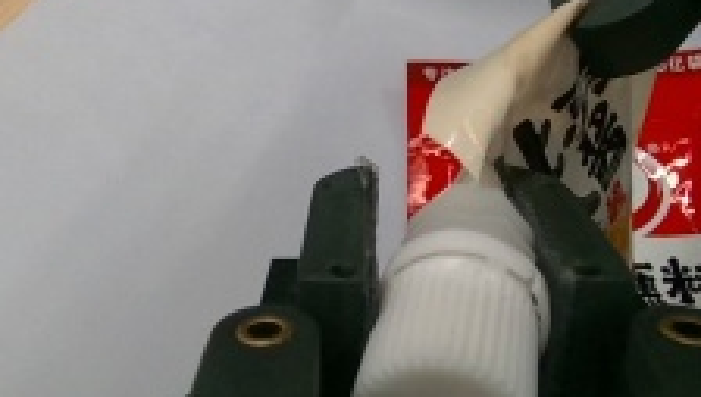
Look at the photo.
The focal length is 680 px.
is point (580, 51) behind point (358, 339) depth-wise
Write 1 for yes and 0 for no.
1
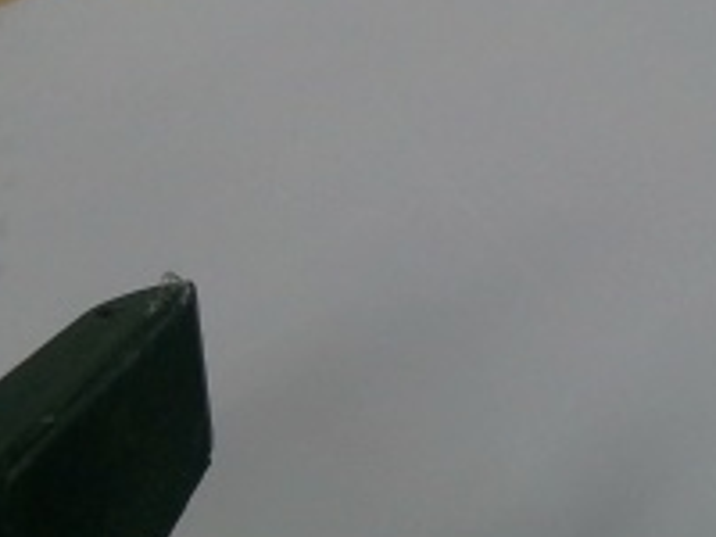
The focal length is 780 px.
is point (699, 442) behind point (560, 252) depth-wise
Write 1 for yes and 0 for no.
0
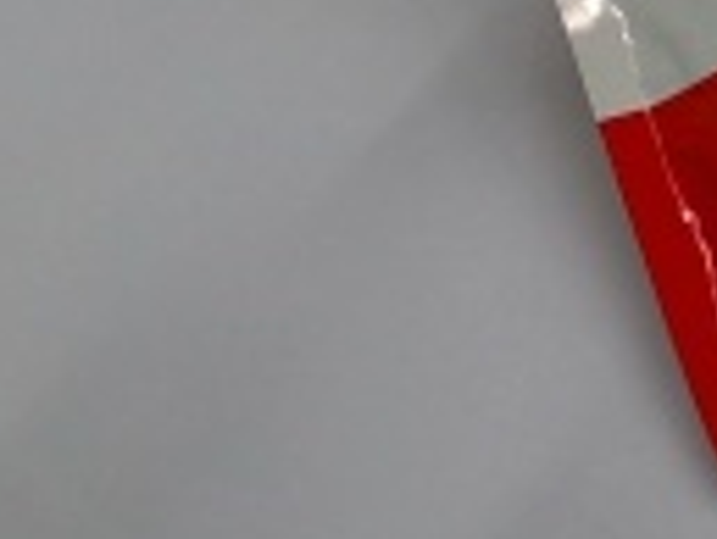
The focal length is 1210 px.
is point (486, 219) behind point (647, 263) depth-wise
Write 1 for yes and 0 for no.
1
